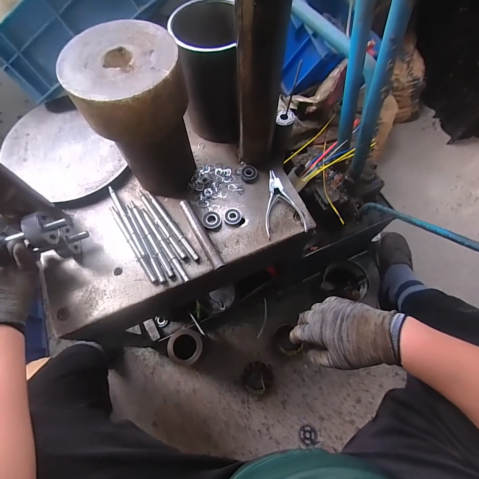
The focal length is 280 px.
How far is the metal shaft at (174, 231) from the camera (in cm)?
48.4
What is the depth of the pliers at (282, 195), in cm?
49.9
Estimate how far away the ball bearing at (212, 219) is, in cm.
48.9
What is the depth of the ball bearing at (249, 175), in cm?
52.5
